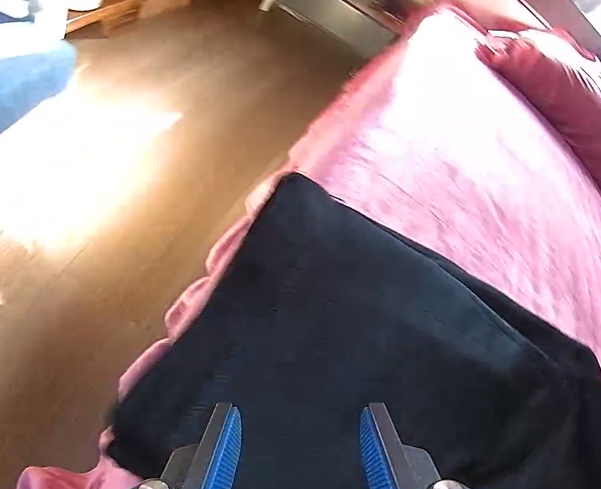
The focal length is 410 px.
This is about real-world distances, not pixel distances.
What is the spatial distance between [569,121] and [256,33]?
108.4 centimetres

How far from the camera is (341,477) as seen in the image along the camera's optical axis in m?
0.16

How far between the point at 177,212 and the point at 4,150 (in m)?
0.41

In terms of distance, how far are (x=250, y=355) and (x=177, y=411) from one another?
0.142 ft

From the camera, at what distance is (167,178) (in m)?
0.81

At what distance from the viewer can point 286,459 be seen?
15.4cm

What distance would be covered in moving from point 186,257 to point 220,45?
2.718ft

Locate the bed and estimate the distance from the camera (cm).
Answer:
(505, 188), 46.2 cm

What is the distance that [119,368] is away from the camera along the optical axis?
22.17 inches

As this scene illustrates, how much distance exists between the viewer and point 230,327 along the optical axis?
183 mm

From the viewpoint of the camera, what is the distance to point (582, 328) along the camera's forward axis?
0.39m

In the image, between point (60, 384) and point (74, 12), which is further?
point (74, 12)

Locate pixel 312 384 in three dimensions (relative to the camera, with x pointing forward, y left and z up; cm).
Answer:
(18.2, -0.6, -6.5)

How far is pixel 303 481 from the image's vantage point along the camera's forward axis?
0.495 ft

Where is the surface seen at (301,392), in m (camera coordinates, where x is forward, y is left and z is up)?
(0.177, -0.001, -0.067)

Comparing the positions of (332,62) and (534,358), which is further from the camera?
(332,62)

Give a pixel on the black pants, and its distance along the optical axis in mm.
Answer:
(374, 332), 215 mm

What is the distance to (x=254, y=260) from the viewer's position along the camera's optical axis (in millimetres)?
210

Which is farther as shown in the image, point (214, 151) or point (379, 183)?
point (214, 151)
